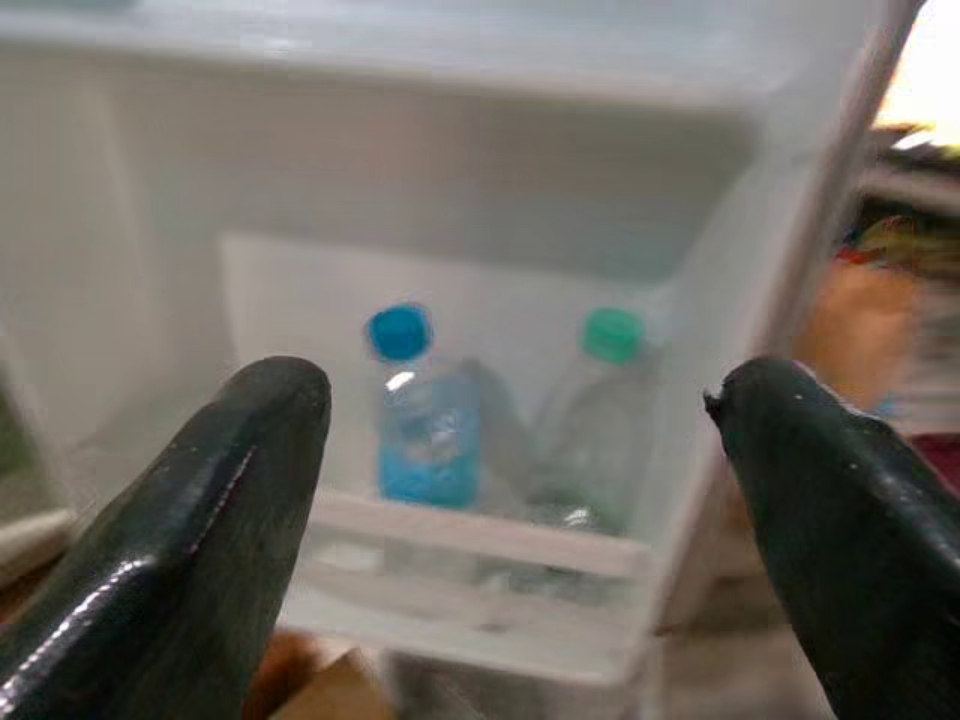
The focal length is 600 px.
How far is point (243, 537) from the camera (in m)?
0.067
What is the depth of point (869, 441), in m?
0.071
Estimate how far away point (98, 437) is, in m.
0.351
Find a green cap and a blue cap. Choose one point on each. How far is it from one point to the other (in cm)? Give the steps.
Green cap: pixel (611, 330), depth ≈ 28.0 cm
Blue cap: pixel (398, 330), depth ≈ 28.3 cm
Gap across the image ≈ 10.0 cm
Depth gap = 28.3 - 28.0 = 0.3 cm
Distance = √(gap across the image² + depth gap²) = √(10.0² + 0.3²) = 10.0 cm
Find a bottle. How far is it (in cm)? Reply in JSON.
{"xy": [428, 423], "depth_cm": 30.8}
